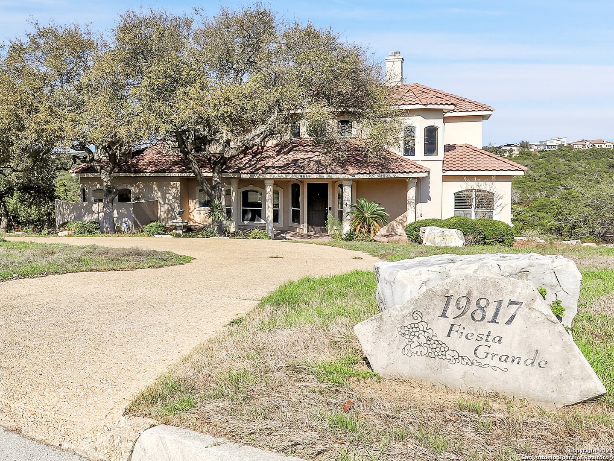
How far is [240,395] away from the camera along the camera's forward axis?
13.7ft

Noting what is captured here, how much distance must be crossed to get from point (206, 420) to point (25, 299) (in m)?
5.82

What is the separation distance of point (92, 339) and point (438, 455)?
4.48 m

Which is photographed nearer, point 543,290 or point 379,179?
point 543,290

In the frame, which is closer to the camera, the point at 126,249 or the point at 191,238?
the point at 126,249

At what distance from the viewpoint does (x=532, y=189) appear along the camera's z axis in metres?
31.9

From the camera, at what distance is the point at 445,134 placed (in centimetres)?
2420

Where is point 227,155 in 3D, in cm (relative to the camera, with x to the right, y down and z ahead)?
(-331, -315, 2158)

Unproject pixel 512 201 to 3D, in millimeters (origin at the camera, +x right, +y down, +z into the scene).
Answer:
(12182, -1708, 30578)

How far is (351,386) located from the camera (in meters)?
4.34

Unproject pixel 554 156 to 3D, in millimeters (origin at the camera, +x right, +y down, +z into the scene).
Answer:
(21253, -6389, 44250)

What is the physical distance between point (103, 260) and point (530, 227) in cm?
1797

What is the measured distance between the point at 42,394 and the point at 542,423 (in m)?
4.11

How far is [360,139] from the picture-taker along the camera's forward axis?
20000 millimetres

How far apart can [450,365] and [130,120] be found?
56.9ft

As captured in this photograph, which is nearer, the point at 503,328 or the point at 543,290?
the point at 503,328

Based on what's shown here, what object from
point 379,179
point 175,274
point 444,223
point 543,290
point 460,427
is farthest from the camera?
point 379,179

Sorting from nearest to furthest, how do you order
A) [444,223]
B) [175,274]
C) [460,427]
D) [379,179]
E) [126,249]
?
[460,427] < [175,274] < [126,249] < [444,223] < [379,179]

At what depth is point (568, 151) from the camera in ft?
147

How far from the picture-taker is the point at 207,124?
780 inches

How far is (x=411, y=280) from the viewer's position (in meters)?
4.72

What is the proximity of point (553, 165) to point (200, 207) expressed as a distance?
26804 millimetres

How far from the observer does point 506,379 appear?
157 inches
